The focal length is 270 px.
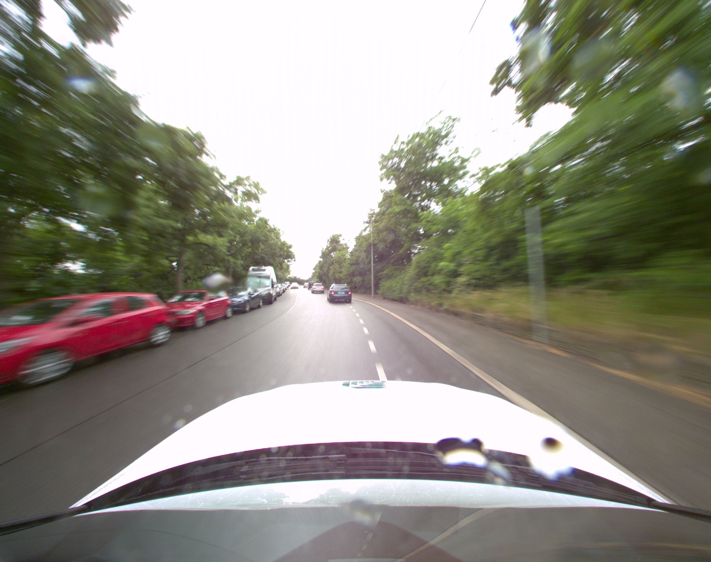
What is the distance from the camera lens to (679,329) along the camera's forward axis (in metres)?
3.75

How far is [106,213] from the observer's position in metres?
9.19

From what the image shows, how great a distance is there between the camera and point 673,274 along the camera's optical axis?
13.8ft

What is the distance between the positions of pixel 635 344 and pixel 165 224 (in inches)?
554

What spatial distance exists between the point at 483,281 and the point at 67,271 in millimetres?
17940

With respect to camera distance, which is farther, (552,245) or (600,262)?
(600,262)

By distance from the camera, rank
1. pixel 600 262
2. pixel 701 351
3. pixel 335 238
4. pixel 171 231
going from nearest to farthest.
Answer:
pixel 701 351 < pixel 600 262 < pixel 171 231 < pixel 335 238

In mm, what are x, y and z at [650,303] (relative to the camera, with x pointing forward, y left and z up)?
(4528, -4942, -403)

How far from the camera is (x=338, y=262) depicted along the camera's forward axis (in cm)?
4547

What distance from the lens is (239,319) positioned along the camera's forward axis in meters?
11.9

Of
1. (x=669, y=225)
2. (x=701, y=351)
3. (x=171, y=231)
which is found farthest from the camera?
(x=171, y=231)

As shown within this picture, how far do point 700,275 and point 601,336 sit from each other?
149 cm

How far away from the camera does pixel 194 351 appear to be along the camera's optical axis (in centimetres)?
625

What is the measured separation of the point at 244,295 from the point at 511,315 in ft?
43.6

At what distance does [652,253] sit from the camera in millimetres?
5950

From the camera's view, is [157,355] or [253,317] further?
[253,317]

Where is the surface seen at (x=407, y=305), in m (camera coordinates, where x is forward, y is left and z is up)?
(16.25, -2.88, -1.53)

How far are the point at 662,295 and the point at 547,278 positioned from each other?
4.42 m

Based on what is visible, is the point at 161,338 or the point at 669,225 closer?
the point at 669,225

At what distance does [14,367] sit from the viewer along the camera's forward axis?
4.11 m

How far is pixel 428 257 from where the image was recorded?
14.5m

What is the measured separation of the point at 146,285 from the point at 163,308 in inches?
580

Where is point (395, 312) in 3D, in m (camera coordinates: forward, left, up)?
(12.71, -1.69, -1.54)
